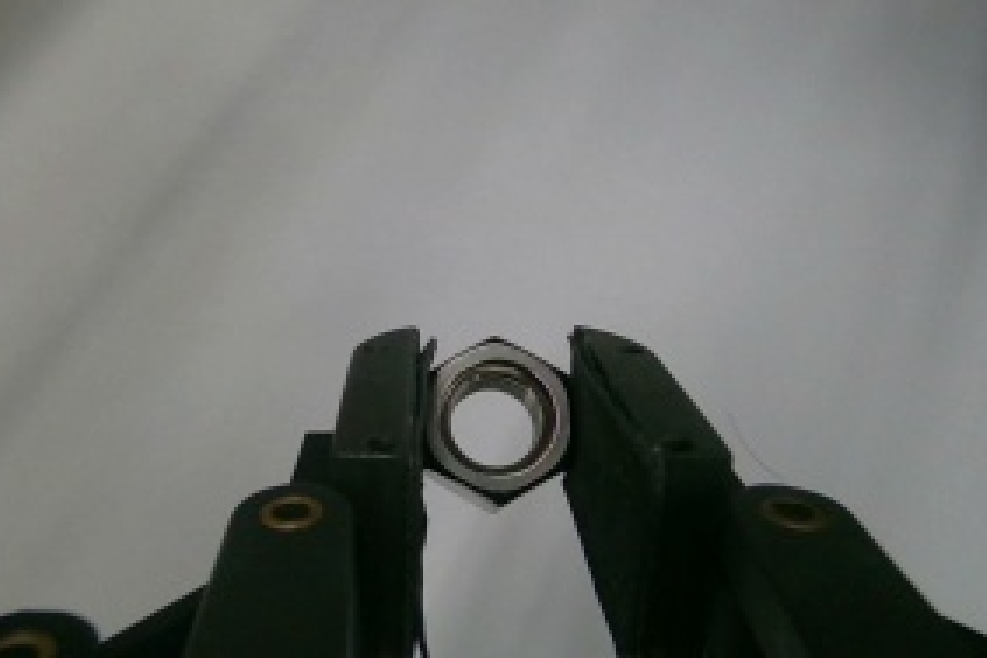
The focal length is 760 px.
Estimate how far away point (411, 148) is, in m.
0.210
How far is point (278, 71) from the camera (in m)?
0.221
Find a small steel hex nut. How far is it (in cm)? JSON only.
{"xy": [491, 365], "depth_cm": 9.7}
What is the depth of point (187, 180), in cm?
20.7
